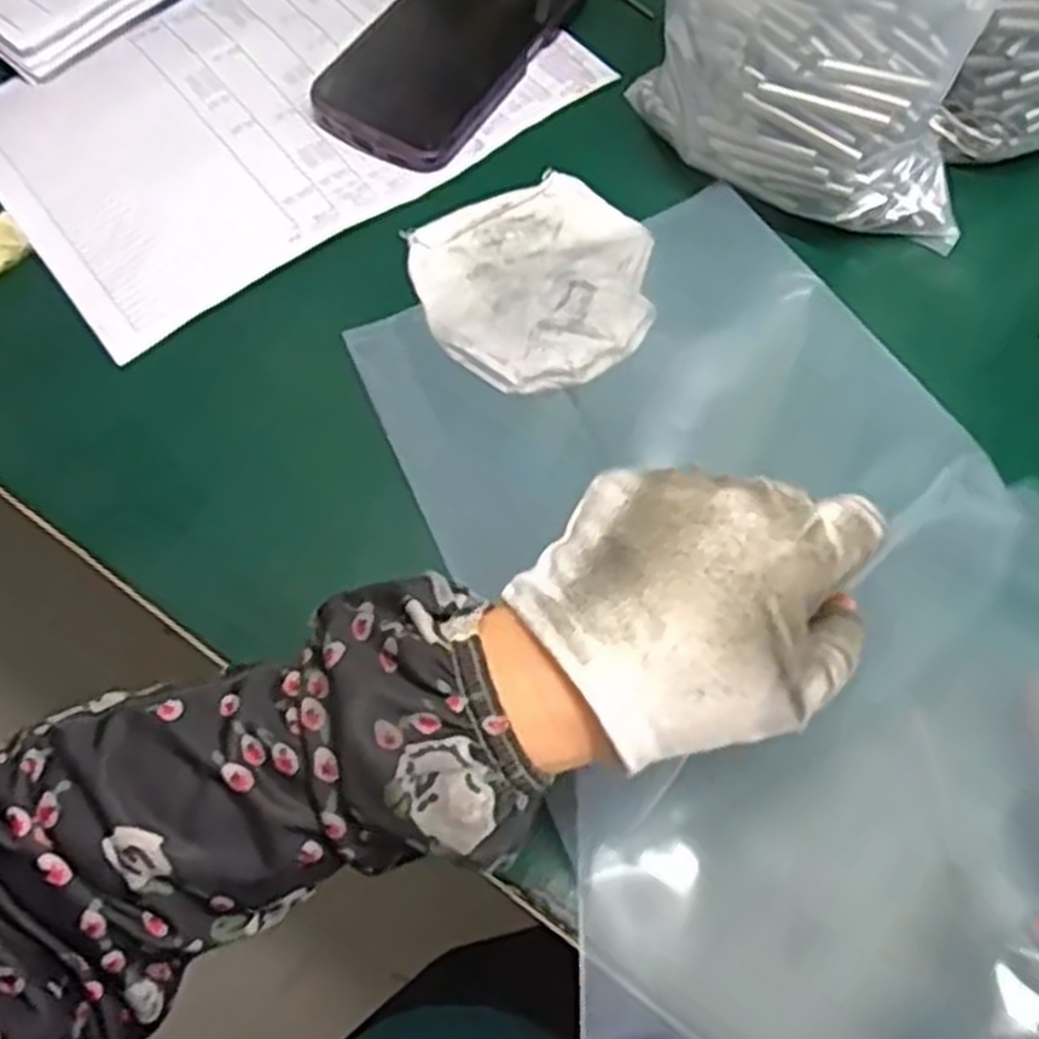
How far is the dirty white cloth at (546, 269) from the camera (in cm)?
43.7
